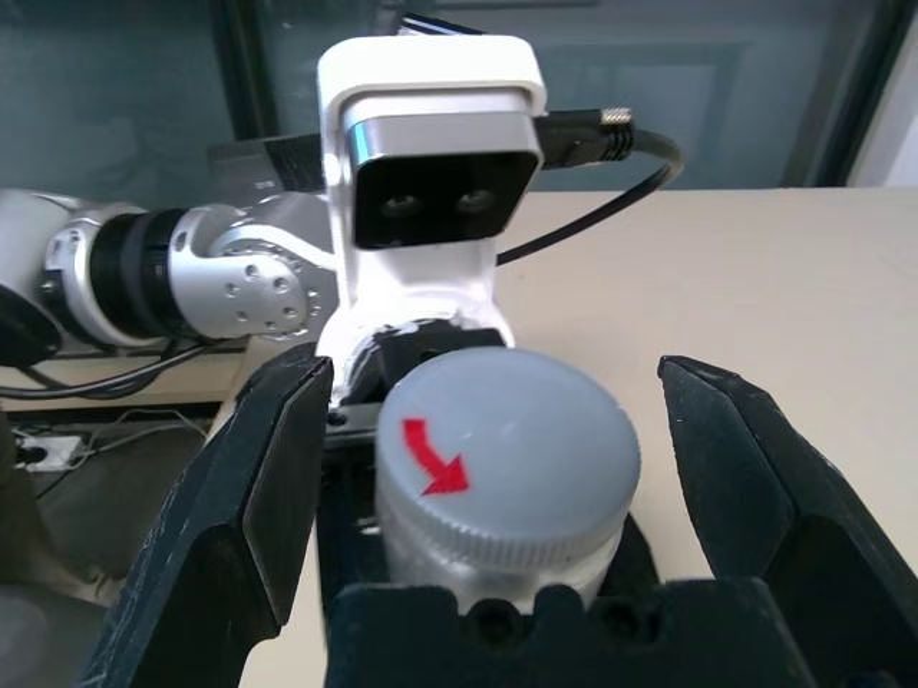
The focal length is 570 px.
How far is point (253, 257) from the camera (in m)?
0.230
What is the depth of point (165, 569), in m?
0.068
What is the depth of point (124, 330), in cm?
25.9
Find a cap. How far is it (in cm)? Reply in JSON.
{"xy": [504, 452], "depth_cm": 10.8}
